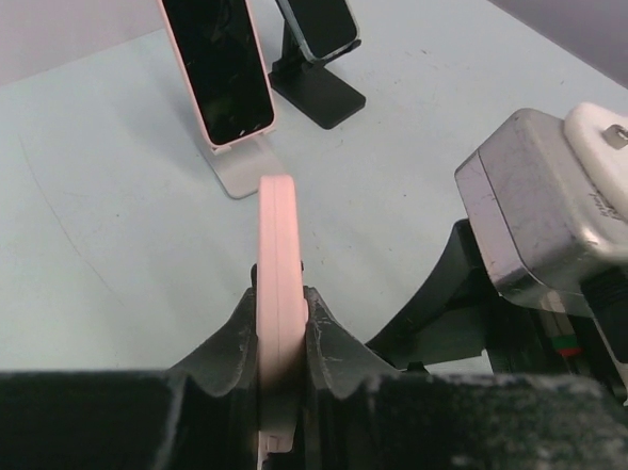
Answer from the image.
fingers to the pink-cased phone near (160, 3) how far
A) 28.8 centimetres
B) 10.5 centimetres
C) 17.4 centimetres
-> A
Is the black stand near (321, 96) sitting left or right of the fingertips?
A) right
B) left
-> A
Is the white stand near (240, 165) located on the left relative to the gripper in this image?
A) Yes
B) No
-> A
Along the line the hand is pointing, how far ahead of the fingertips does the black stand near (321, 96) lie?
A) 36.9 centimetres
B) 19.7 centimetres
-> A
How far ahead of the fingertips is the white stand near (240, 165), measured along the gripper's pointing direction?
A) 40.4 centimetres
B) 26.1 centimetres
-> B
